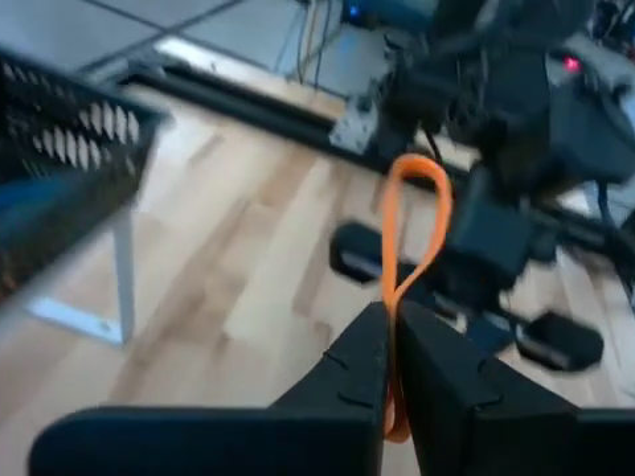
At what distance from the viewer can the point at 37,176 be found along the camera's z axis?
251 mm

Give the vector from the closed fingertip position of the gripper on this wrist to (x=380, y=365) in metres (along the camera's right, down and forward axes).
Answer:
(-0.009, 0.001, -0.038)

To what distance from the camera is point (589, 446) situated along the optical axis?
0.111ft

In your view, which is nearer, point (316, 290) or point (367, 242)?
point (367, 242)

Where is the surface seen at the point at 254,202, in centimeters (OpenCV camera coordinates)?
(-6.9, -3.9, 48.8)

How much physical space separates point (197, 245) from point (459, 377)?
0.383 m

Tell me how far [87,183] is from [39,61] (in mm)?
90

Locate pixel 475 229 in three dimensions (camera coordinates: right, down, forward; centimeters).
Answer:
(9.1, -0.5, 24.0)

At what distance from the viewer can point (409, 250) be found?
0.489m

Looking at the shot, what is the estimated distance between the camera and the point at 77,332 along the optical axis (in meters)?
0.331

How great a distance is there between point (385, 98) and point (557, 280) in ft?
1.033

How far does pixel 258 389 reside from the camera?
1.078 ft

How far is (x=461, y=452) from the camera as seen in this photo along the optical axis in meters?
0.062

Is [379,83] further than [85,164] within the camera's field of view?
Yes

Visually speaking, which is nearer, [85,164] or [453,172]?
[85,164]

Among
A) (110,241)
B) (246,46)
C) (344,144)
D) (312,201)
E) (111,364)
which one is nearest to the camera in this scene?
(111,364)

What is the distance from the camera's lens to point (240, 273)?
16.12 inches

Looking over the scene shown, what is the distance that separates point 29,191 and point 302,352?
223 mm

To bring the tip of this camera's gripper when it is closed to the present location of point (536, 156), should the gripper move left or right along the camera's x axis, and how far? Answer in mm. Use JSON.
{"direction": "right", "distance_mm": 115}

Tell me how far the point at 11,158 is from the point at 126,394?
0.166m

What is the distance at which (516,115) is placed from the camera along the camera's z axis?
310mm

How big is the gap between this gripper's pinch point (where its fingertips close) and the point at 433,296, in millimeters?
185

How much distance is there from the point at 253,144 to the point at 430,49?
0.250 m

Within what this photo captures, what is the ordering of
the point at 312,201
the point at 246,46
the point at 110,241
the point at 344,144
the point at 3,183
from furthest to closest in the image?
the point at 246,46 → the point at 344,144 → the point at 312,201 → the point at 110,241 → the point at 3,183

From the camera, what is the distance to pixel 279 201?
50.0 centimetres

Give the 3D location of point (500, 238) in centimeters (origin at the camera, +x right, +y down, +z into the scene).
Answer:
(10.4, 0.0, 23.5)

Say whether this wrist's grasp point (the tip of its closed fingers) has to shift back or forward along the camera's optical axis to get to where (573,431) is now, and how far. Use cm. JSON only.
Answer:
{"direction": "back", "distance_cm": 7.3}
